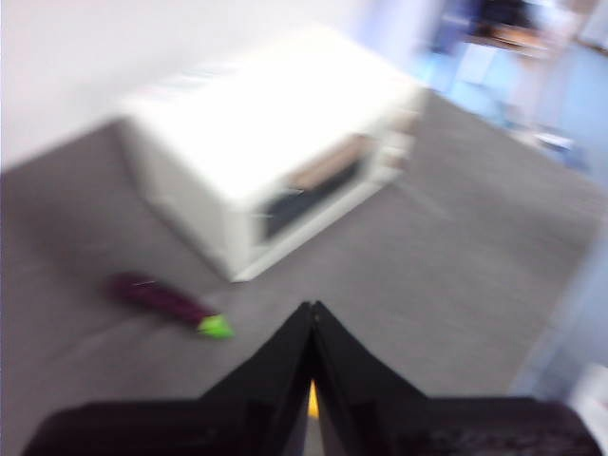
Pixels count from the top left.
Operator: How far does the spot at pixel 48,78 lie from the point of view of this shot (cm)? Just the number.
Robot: 65.7
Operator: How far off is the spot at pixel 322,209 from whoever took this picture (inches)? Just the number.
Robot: 25.4
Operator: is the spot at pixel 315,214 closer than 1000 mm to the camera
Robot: yes
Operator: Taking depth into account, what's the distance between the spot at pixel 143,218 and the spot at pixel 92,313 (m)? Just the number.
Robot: 0.164
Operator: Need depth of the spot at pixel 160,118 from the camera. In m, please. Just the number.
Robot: 0.516
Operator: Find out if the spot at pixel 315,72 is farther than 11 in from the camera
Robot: yes
